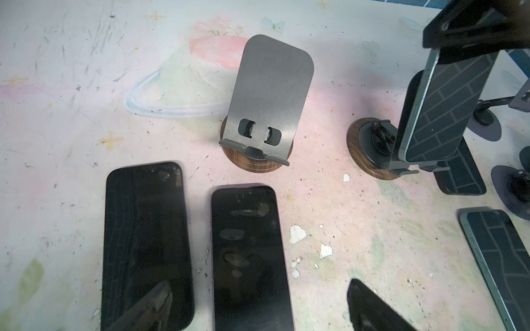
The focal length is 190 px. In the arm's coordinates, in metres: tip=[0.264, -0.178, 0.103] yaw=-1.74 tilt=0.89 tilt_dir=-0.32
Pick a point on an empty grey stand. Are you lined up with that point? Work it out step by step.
Empty grey stand: at (272, 94)
Where the gripper would land if lowered straight down: (238, 278)
Error right in the picture ≈ 0.020 m
Error up in the picture ≈ 0.148 m
Picture right, in the arm's axes = (cos(yaw), sin(yaw)) = (cos(-1.74), sin(-1.74)) = (-0.168, -0.986)
Picture up, in the arm's axes = (-sin(yaw), cos(yaw)) = (0.986, -0.168)
Move = error right × picture right + error up × picture up = 0.020 × (-0.168, -0.986) + 0.148 × (0.986, -0.168) = (0.143, -0.045) m
Target = tip + move = (0.264, -0.178) + (0.143, -0.045) = (0.407, -0.223) m
Distance to move = √(0.143² + (-0.045)²) = 0.150 m
Lined up (within 0.02 m)? 0.150 ≥ 0.02, so no
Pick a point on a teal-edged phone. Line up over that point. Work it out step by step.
Teal-edged phone: at (442, 109)
Where the gripper would land if lowered straight down: (238, 278)
Error right in the picture ≈ 0.171 m
Error up in the picture ≈ 0.131 m
Picture right, in the arm's axes = (cos(yaw), sin(yaw)) = (cos(-1.74), sin(-1.74)) = (-0.168, -0.986)
Picture up, in the arm's axes = (-sin(yaw), cos(yaw)) = (0.986, -0.168)
Move = error right × picture right + error up × picture up = 0.171 × (-0.168, -0.986) + 0.131 × (0.986, -0.168) = (0.100, -0.191) m
Target = tip + move = (0.264, -0.178) + (0.100, -0.191) = (0.364, -0.369) m
Distance to move = √(0.100² + (-0.191)²) = 0.216 m
Lined up already (within 0.02 m)? 0.216 ≥ 0.02, so no
